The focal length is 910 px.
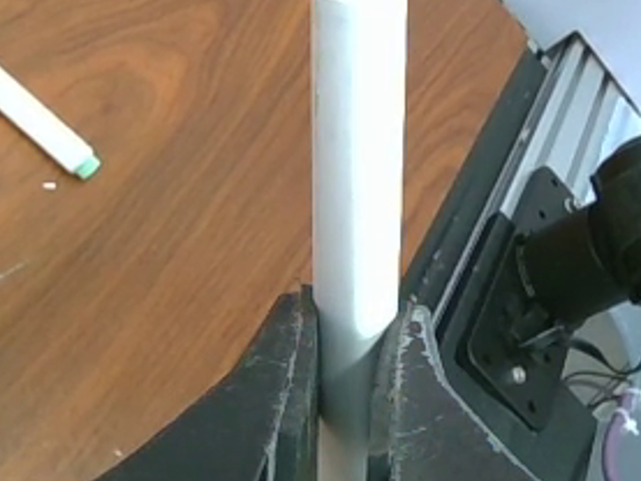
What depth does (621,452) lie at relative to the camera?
0.557 m

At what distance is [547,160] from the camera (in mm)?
653

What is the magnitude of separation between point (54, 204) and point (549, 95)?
1.460 feet

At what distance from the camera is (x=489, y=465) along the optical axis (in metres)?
0.087

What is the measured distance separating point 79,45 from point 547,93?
411 millimetres

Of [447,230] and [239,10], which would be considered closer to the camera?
[239,10]

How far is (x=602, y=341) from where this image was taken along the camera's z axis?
1.957 feet

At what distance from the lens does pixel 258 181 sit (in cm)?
45.8

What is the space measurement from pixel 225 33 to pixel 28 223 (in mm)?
169

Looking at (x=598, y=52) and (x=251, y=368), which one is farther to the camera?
(x=598, y=52)

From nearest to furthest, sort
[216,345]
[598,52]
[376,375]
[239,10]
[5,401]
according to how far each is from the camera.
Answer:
[376,375], [5,401], [216,345], [239,10], [598,52]

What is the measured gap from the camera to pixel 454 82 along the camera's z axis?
618 millimetres

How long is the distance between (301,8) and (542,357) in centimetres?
25.4

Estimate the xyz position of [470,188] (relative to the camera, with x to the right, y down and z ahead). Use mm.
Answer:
(98, -34, 580)

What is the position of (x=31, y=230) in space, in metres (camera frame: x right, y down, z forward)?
(-0.113, -0.005, 0.367)

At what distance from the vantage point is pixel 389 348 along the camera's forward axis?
12.7cm

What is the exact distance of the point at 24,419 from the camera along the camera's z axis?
337mm

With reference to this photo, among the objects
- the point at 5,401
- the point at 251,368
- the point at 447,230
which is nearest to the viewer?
the point at 251,368

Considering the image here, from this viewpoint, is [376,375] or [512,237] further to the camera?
[512,237]

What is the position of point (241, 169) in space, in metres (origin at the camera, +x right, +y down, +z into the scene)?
(-0.038, -0.036, 0.453)

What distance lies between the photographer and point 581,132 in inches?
27.91

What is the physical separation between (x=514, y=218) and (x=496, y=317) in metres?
0.089

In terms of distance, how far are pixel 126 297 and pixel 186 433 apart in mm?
296
